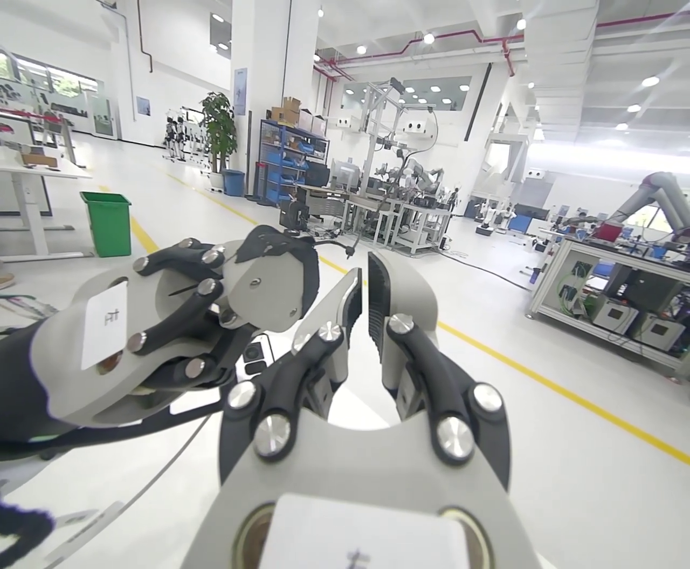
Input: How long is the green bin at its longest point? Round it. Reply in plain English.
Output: That's around 0.5 metres.
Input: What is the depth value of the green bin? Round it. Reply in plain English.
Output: Its depth is about 1.8 metres.
